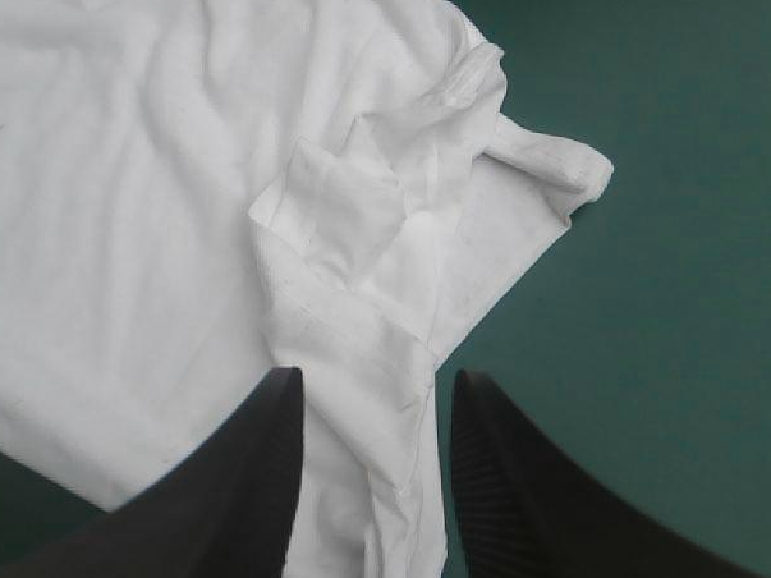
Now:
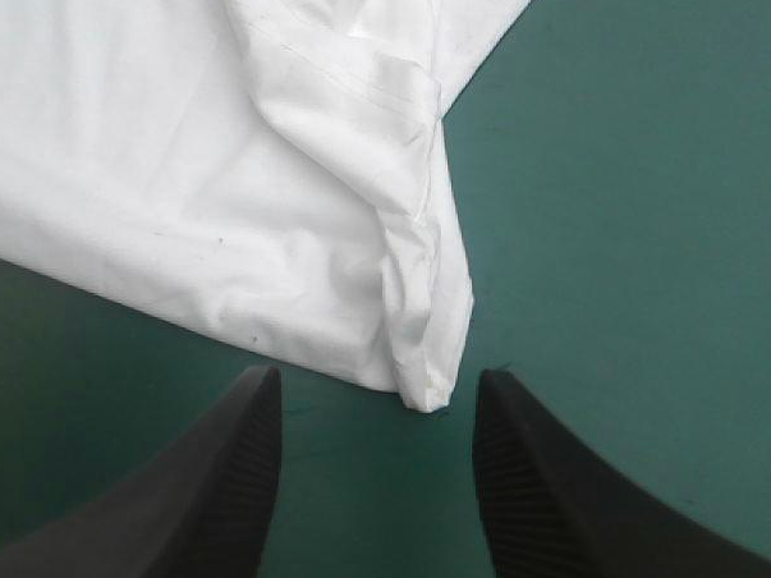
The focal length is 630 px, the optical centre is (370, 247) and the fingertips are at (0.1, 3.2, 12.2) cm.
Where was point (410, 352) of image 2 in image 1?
out of view
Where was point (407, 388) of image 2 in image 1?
out of view
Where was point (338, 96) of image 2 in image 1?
[345, 353]
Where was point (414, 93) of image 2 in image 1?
[413, 367]
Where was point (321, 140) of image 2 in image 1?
[325, 394]
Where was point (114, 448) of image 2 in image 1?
out of view
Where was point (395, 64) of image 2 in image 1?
[399, 334]
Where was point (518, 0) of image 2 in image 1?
[514, 272]
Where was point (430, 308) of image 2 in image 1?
out of view
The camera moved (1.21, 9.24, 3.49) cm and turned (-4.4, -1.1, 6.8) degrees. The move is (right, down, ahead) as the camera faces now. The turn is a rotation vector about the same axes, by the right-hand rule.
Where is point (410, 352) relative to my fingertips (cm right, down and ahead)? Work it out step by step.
Match in image 1: out of view, so can't triangulate
Depth by eye ≈ 23.8 cm
Right of the camera = (x - centre x) · depth / focal length = (410 - 370) · 23.8 / 630 = 1.5 cm
Down from the camera = (y - centre y) · depth / focal length = (352 - 247) · 23.8 / 630 = 4.0 cm
Offset = (right, down, depth) - fingertips = (1.5, 4.0, 23.8) - (0.1, 3.2, 12.2) = (1.4, 0.8, 11.6) cm
Would the fingertips close on that exact spot? no
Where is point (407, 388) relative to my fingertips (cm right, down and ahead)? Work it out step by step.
Match in image 1: out of view, so can't triangulate
Depth by eye ≈ 24.4 cm
Right of the camera = (x - centre x) · depth / focal length = (407 - 370) · 24.4 / 630 = 1.4 cm
Down from the camera = (y - centre y) · depth / focal length = (388 - 247) · 24.4 / 630 = 5.5 cm
Offset = (right, down, depth) - fingertips = (1.4, 5.5, 24.4) - (0.1, 3.2, 12.2) = (1.3, 2.3, 12.2) cm
Would the fingertips close on that exact spot? no
